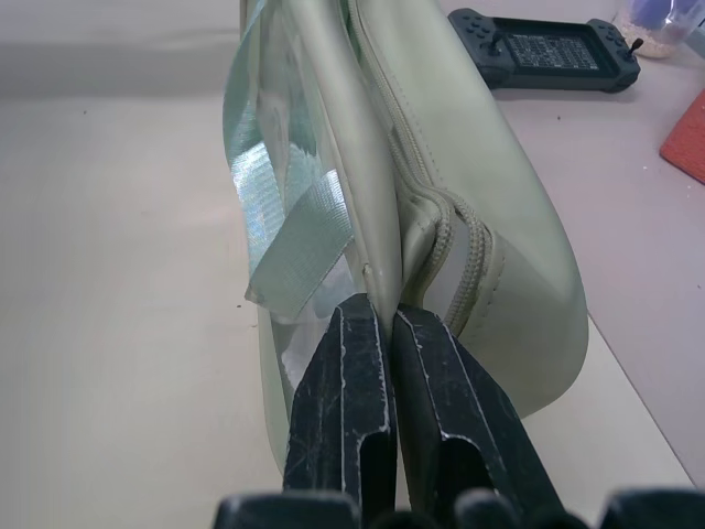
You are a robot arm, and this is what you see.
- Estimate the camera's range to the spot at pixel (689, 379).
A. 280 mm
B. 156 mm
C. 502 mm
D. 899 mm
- A
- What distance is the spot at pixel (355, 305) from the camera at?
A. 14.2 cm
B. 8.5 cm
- B
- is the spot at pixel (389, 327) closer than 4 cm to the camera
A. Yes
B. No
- B
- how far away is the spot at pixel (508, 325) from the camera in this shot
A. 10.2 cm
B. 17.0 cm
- A
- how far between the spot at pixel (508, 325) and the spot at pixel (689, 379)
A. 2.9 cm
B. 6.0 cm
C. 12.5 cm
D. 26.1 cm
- D
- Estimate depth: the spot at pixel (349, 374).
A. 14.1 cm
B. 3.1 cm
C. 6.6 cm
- C
